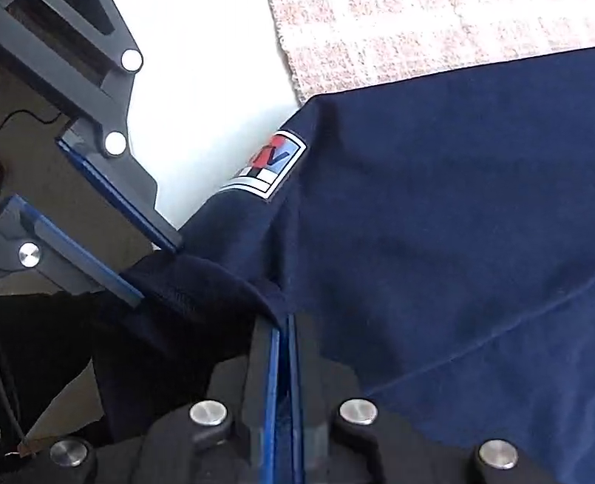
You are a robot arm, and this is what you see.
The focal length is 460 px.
> Please tell me the depth of pixel (137, 329) as seen from the camera.
A: 14.1 centimeters B: 8.2 centimeters
A
> Is the camera more than 8.7 centimeters away from pixel (281, 256)?
A: Yes B: No
A
> What's the distance from my viewpoint to pixel (191, 109)?
A: 17.7 centimeters B: 25.6 centimeters C: 37.0 centimeters D: 53.5 centimeters
A
> Find out if pixel (457, 141) is farther than 11 centimeters from the camera
A: Yes B: No
A
> How far is pixel (176, 276) from where the picture was taken?
A: 13.7 centimeters B: 23.6 centimeters
A
> How much distance separates the camera from pixel (202, 430)?
A: 10.6 centimeters B: 7.3 centimeters
B
> Camera distance of pixel (97, 128)?
A: 2.6 centimeters B: 4.3 centimeters C: 11.8 centimeters D: 7.1 centimeters
C
> What's the straight distance from pixel (137, 329) over to pixel (191, 109)?
A: 4.2 centimeters B: 1.9 centimeters C: 9.1 centimeters D: 0.9 centimeters
C
